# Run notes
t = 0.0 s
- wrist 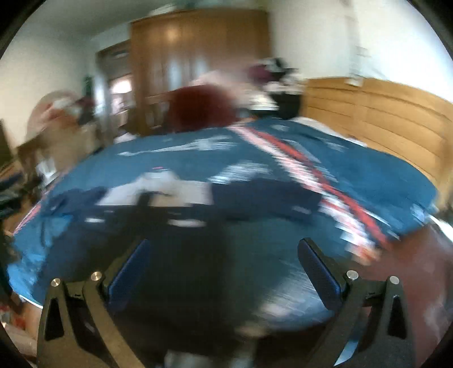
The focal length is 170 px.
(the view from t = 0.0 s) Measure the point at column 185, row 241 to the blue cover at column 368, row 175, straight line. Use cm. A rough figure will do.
They're about 62 cm apart.
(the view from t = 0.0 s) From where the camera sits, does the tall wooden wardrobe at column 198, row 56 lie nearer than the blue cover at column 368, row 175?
No
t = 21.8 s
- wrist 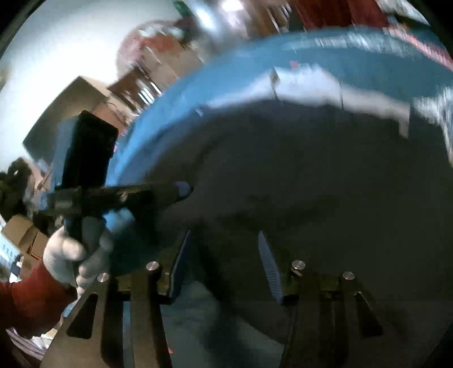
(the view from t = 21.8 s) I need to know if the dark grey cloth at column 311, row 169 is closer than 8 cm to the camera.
No
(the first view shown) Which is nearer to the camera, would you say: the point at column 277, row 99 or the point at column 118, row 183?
The point at column 118, row 183 is closer.
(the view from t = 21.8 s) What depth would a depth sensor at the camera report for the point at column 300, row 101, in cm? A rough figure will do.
Maybe 22 cm.
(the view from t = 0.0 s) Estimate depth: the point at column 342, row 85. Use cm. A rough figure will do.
It's about 83 cm away.
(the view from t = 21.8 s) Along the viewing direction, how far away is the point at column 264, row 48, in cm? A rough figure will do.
About 55 cm from the camera.
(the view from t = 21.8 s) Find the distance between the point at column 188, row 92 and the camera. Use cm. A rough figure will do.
Its depth is about 52 cm.
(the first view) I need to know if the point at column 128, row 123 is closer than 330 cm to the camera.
Yes
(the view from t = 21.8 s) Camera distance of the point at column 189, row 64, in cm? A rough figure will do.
It's 137 cm away.
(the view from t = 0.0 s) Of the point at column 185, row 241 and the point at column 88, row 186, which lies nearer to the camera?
Going with the point at column 185, row 241.
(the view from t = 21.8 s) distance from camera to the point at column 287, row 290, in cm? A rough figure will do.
It's about 7 cm away.
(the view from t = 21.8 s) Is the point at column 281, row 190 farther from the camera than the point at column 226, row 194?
No
